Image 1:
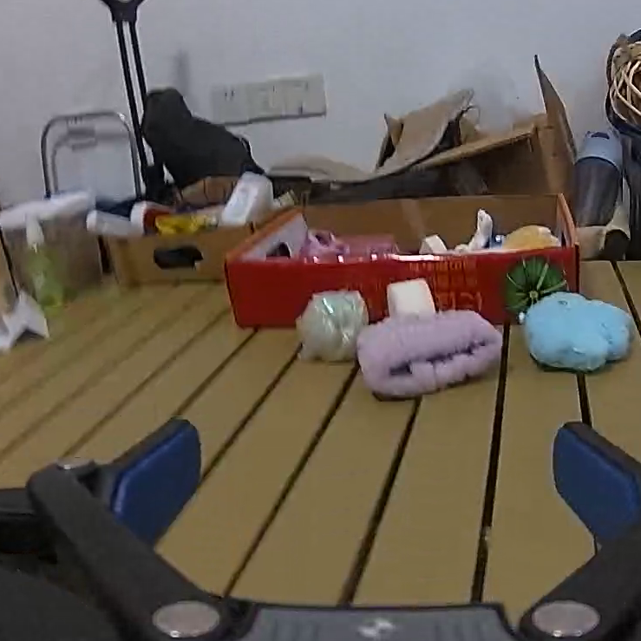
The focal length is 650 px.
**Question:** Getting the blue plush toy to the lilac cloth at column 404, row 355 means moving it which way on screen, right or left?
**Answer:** left

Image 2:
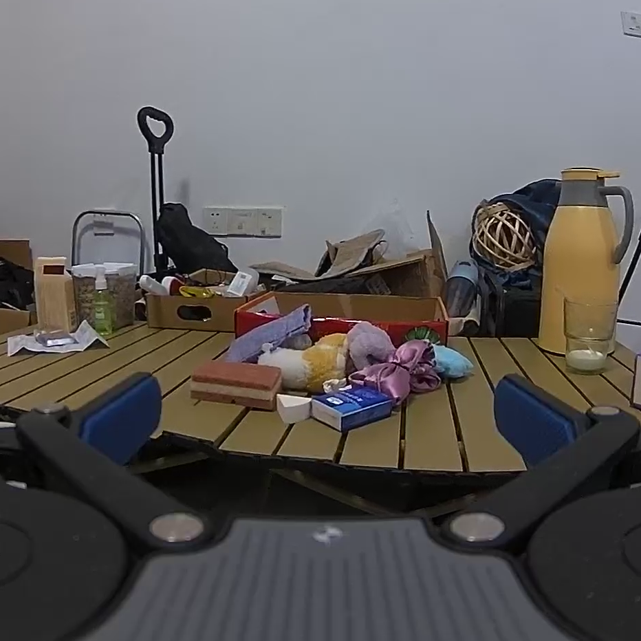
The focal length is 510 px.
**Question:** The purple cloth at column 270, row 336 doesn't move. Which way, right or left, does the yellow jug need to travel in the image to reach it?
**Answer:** left

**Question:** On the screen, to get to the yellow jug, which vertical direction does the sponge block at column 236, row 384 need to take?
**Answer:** up

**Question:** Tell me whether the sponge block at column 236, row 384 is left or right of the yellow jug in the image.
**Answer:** left

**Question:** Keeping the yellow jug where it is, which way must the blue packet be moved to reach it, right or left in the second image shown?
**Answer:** right

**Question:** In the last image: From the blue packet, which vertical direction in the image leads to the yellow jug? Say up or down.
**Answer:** up

